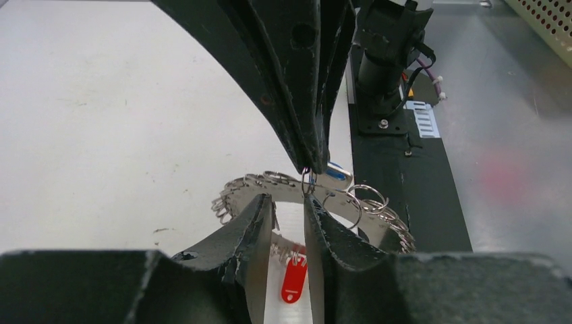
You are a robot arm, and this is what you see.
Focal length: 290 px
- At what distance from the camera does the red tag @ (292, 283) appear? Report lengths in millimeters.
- 303 mm.
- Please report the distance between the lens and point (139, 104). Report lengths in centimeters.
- 44.9 cm.
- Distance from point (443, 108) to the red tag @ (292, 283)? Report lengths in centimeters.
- 34.3 cm.
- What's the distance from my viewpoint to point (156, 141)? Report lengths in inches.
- 16.3 in.
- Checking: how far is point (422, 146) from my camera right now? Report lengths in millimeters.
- 405 mm.
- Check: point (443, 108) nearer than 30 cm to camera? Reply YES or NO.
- NO.
